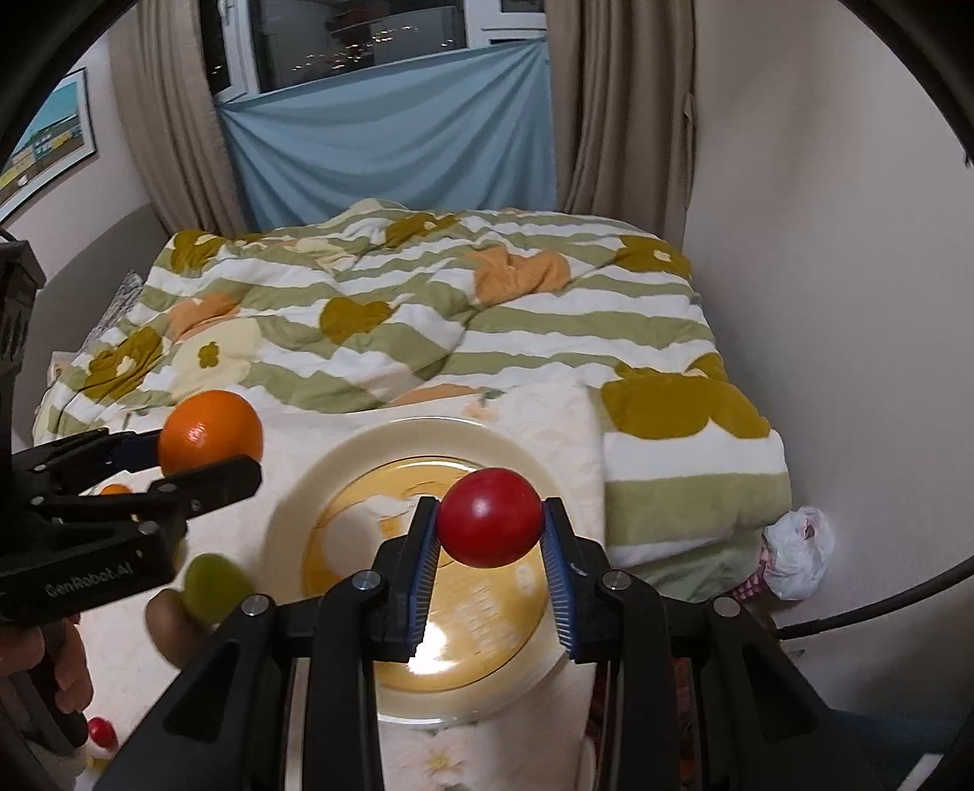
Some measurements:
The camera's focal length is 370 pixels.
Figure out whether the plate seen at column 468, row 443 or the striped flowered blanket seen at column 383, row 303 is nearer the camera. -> The plate
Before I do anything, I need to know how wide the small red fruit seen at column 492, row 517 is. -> Approximately 32 millimeters
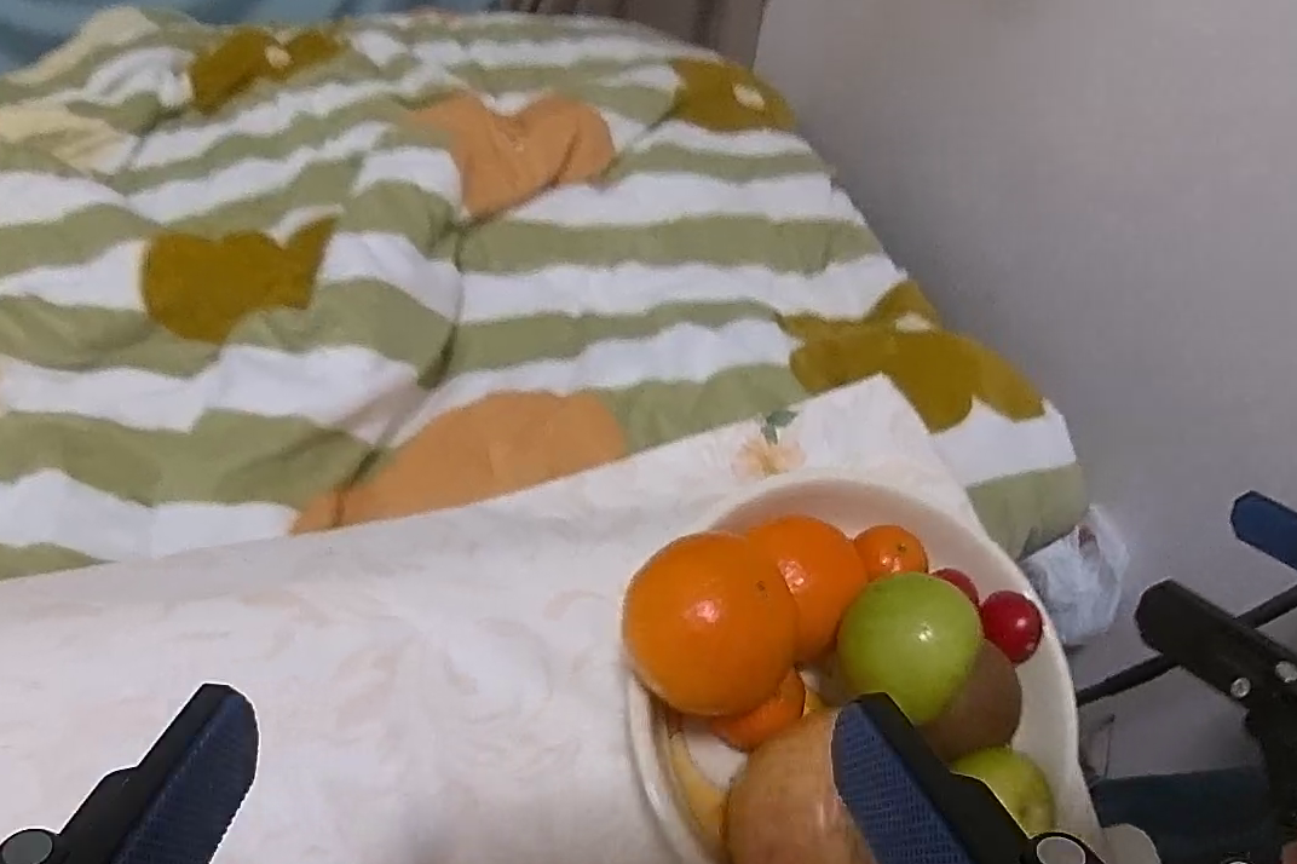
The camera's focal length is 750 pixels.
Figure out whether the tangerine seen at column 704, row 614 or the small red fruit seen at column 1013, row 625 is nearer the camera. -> The tangerine
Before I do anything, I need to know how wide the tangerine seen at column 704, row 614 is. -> Approximately 53 millimeters
